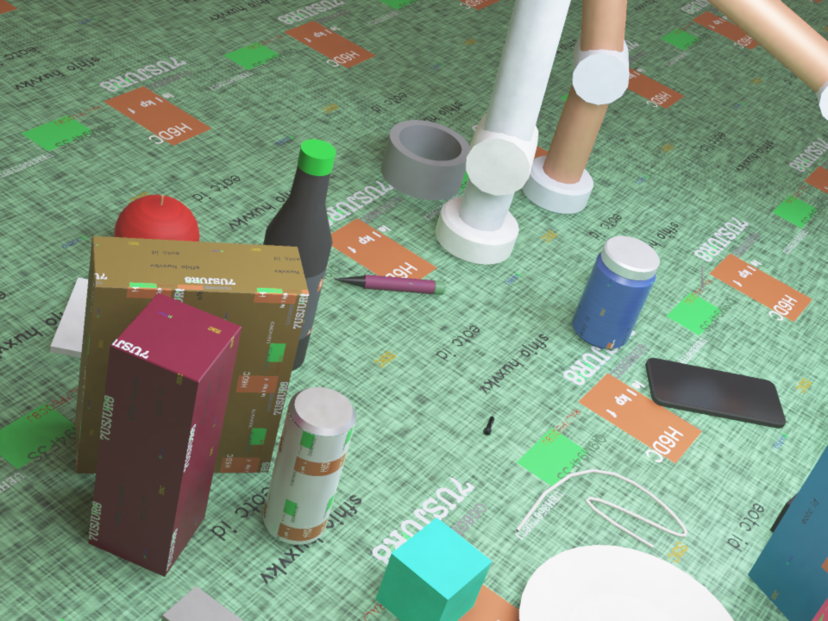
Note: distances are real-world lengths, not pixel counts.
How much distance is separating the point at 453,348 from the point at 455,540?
0.312m

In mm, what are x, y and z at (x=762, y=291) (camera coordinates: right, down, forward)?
(412, -23, 1487)

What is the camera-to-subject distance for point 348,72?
5.458ft

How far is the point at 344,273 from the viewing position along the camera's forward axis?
1323mm

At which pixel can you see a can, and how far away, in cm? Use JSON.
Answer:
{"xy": [308, 465], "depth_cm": 96.4}

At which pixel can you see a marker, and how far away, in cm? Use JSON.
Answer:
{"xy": [396, 284], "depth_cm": 131.0}

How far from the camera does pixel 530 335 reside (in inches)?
51.82

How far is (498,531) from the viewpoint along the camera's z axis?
108.9 cm

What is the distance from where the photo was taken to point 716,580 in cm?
110.5

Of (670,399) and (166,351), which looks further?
(670,399)

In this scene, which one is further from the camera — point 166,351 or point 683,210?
point 683,210

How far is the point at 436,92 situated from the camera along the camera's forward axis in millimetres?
1678

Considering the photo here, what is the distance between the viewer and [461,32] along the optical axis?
183.9 centimetres

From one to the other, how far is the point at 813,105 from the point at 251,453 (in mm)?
1227

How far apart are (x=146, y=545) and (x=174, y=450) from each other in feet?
0.361

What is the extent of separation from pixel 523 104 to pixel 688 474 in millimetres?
406

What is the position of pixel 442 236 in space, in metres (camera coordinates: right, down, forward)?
(0.031, -0.082, 1.394)

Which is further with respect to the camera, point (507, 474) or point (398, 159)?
point (398, 159)

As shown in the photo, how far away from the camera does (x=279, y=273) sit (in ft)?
3.182
